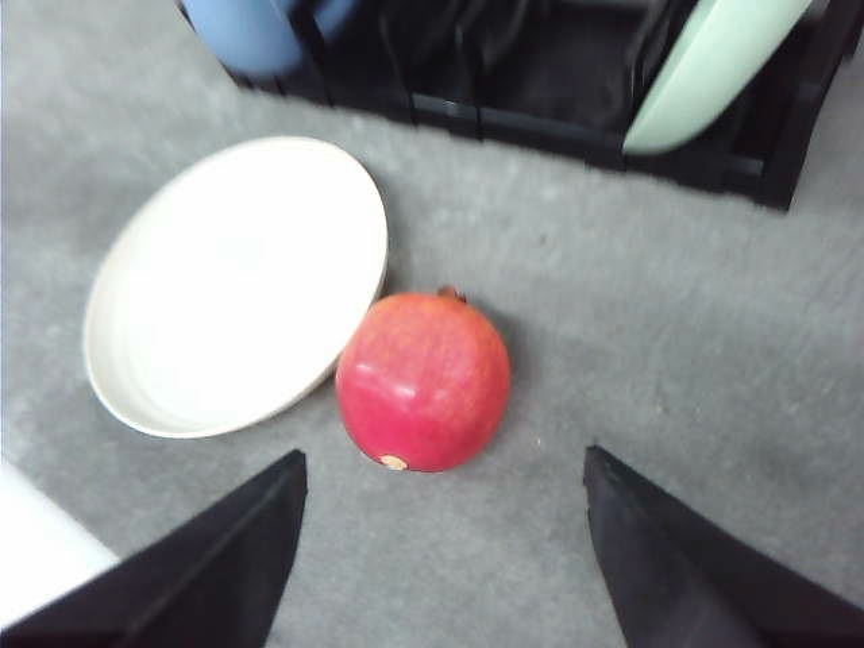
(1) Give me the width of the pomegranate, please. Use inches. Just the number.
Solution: 2.9
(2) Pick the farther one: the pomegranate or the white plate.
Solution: white plate
